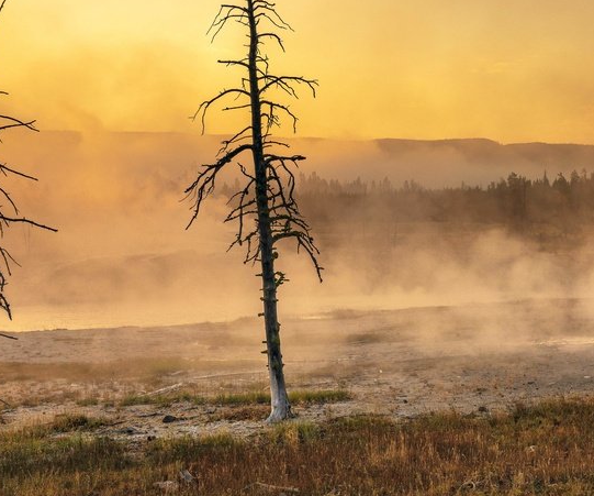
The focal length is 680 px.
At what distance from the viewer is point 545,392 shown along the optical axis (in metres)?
27.0

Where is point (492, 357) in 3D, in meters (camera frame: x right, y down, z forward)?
(10.67, 5.97, 37.12)

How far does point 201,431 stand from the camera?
21882 millimetres

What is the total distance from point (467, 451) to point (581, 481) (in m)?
3.21

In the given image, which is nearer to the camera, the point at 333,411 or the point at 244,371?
the point at 333,411

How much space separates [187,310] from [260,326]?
22.7 meters

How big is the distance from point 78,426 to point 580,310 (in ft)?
156

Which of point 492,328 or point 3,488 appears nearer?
point 3,488

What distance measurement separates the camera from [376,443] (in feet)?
58.0

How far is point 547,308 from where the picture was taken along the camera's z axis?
61583 mm

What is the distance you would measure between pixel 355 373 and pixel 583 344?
604 inches

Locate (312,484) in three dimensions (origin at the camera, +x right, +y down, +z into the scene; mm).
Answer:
(344, 4997, 14812)

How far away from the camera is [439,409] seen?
23.6 meters

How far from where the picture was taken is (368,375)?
112 feet

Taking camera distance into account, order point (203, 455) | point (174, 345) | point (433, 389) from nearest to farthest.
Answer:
point (203, 455) → point (433, 389) → point (174, 345)

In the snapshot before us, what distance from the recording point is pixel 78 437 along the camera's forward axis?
21061 mm

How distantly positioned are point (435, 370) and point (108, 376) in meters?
18.2

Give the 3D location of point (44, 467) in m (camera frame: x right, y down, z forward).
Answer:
(-6.08, 5.28, 17.05)

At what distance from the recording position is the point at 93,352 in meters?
48.5

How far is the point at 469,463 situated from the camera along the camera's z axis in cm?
1563

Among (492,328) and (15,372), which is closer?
(15,372)

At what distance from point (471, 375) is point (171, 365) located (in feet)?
60.7

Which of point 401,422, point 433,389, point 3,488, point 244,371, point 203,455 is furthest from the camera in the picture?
point 244,371
